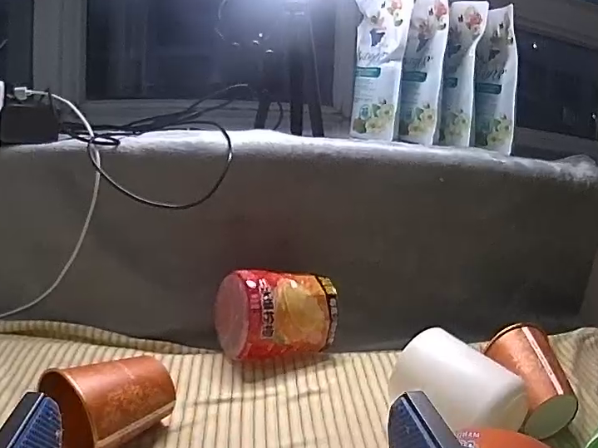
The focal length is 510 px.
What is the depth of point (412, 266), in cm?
53.6
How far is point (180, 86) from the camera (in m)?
1.259
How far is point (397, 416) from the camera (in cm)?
11.0
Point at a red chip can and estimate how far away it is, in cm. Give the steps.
Pixel: (277, 315)
Edge pixels: (214, 318), (338, 318)
Span in the image = 338 - 214 = 124 px
Real span ~ 11.9 cm
Distance from the camera = focal length * real span / span in the image = 510 * 11.9 / 124 = 48.9 cm
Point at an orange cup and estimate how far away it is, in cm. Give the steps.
Pixel: (111, 400)
Edge pixels: (97, 362), (127, 444)
Span in the image = sqrt((127 - 97)**2 + (444 - 362)**2) = 87 px
Real span ~ 6.0 cm
Distance from the camera = focal length * real span / span in the image = 510 * 6.0 / 87 = 35.2 cm
